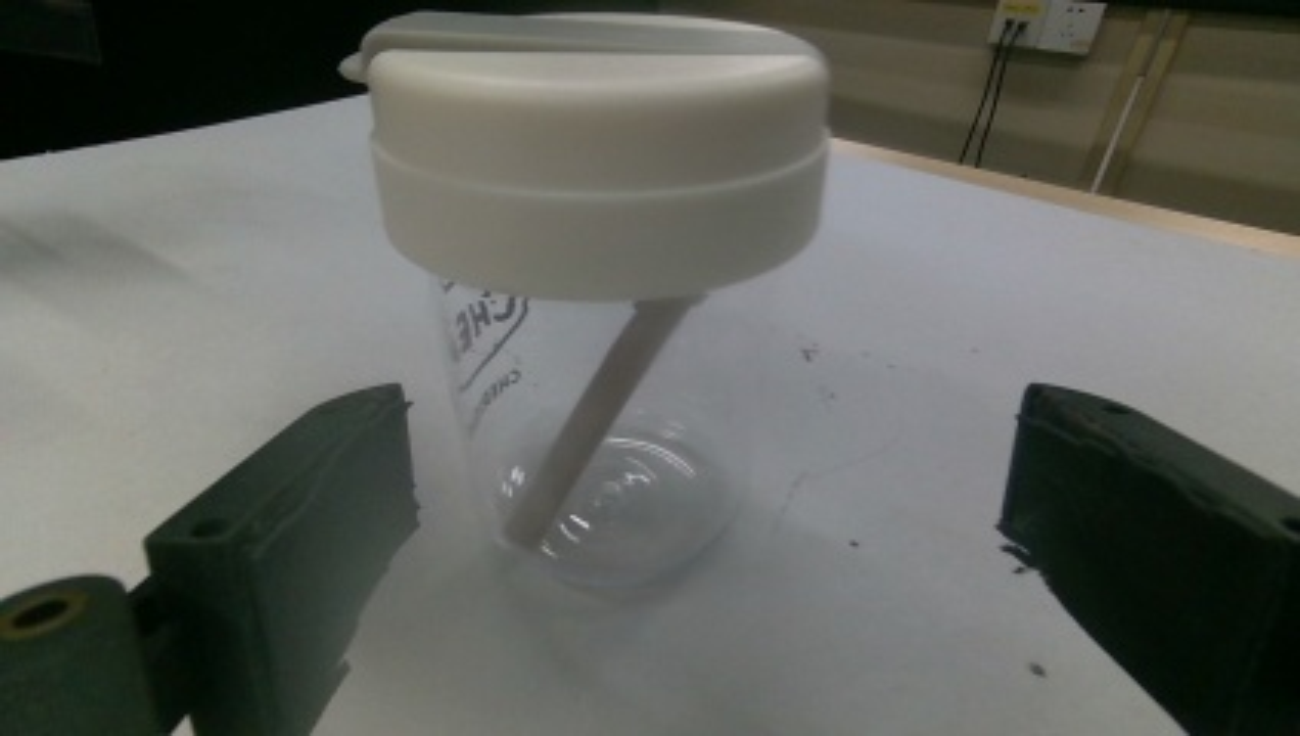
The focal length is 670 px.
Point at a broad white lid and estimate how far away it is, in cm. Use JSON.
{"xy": [602, 176], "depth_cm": 9.0}
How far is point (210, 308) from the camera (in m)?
0.269
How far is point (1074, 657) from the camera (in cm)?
15.2
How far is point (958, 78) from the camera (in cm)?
132.7
